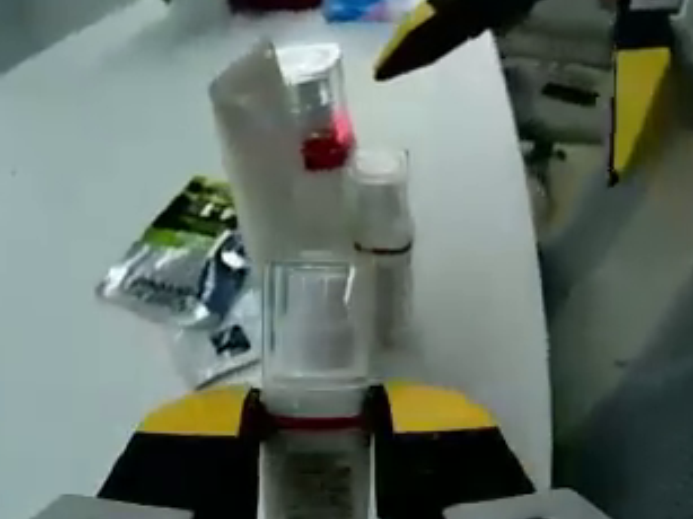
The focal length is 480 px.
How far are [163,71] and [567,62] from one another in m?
1.280

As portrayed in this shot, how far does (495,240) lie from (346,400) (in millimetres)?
256

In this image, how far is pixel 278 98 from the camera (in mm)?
165

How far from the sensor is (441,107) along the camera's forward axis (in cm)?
49.9

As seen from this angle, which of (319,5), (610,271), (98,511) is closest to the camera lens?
(98,511)

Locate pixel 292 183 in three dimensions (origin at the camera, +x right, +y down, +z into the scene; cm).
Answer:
(-2.0, -2.8, 17.5)

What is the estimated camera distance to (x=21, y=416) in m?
0.249

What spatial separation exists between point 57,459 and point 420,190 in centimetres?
33.5

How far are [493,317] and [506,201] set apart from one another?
0.120 m

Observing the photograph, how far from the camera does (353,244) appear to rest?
8.87 inches

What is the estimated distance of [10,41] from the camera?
2.215m

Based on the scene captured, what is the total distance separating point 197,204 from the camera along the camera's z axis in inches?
15.83

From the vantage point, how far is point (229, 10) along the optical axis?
0.944 metres

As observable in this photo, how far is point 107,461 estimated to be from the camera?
0.231 metres

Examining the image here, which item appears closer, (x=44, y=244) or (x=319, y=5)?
(x=44, y=244)

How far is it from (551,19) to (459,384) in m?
1.432

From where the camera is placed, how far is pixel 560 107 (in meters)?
1.205

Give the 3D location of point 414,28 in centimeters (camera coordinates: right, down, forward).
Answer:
(3.7, -11.8, 22.5)

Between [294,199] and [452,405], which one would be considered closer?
[452,405]

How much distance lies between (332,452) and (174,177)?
392mm

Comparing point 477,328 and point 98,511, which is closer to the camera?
point 98,511

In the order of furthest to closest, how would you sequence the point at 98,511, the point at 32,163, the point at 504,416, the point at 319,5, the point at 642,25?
the point at 319,5, the point at 32,163, the point at 504,416, the point at 642,25, the point at 98,511

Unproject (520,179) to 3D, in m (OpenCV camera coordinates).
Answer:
(0.151, -0.065, 0.391)
